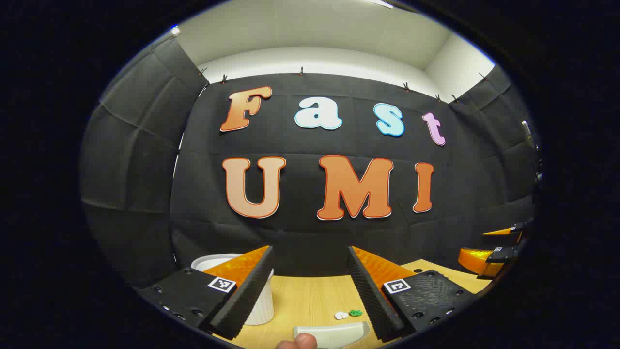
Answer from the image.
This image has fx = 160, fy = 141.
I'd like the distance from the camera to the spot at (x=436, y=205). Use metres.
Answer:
It's about 0.625 metres away.
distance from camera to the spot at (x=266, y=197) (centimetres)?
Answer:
The depth is 58.8 centimetres.
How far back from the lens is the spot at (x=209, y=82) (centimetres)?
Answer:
It's roughly 70.8 centimetres from the lens.
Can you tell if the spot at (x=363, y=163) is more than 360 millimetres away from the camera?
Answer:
Yes
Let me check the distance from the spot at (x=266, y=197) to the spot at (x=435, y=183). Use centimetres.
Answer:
Just about 85.0 centimetres.
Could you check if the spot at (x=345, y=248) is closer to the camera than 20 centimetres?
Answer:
No
